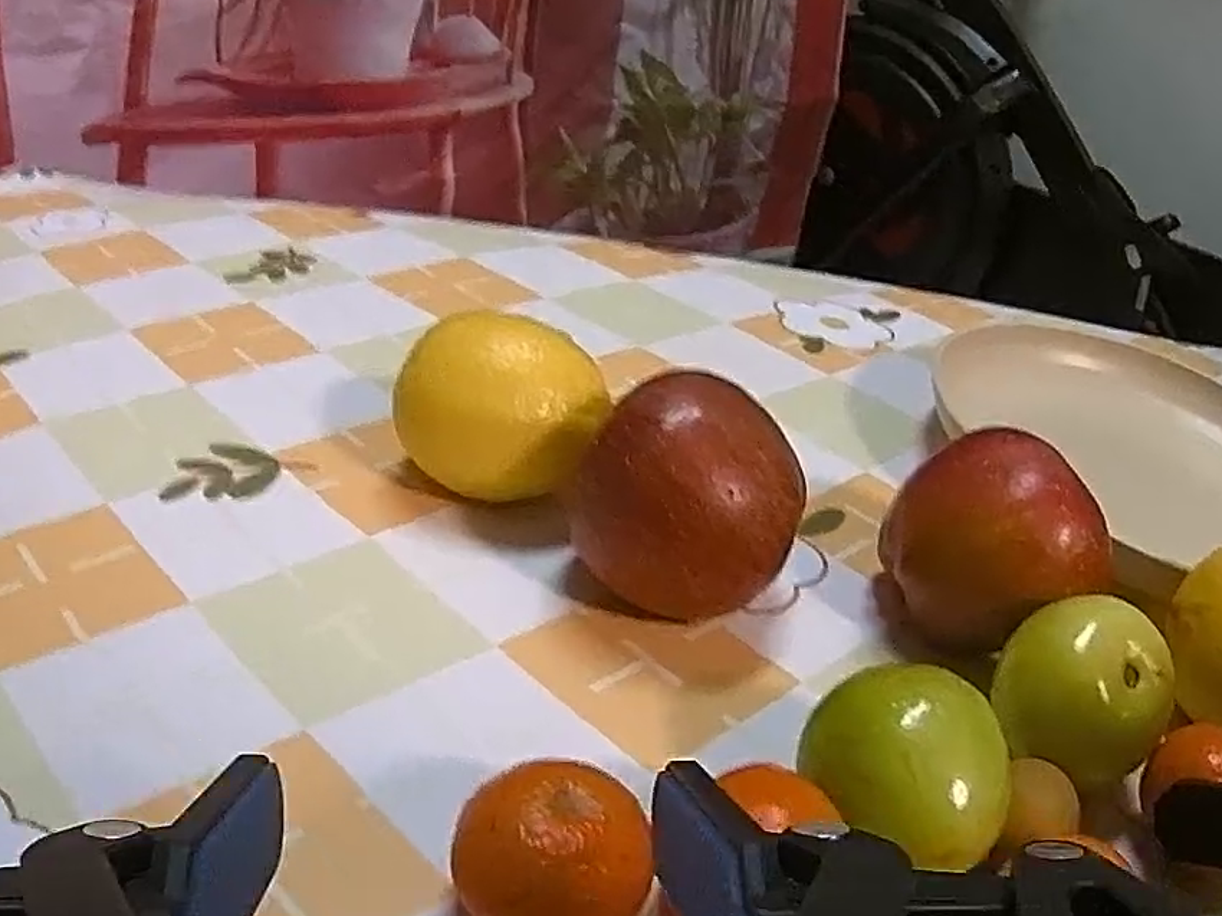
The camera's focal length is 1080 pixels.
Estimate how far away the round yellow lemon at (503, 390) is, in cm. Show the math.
Actual span: about 5.5 cm
Edge pixels: (442, 485), (546, 325)
Apparent span = sqrt((546 - 442)^2 + (485 - 325)^2) = 191 px
Distance = focal length * actual span / apparent span = 1080 * 5.5 / 191 = 31.1 cm
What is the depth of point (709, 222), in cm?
128.9
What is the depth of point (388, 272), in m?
0.475
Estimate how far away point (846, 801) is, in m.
0.197
